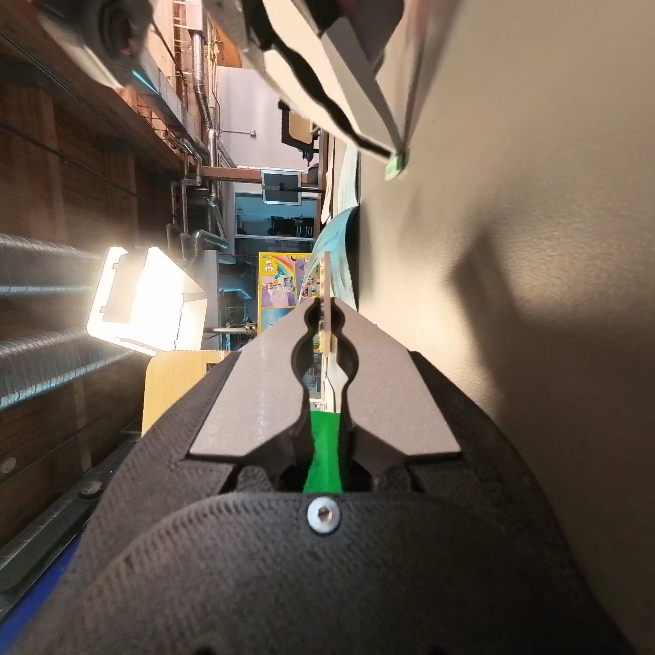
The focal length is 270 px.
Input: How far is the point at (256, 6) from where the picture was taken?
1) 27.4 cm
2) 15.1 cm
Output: 2)
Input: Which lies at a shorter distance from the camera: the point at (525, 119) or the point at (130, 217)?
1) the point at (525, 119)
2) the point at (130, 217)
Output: 1)
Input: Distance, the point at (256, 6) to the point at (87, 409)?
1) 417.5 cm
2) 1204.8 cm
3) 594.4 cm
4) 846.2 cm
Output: 1)
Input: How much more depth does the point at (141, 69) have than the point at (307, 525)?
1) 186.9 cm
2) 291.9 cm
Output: 2)
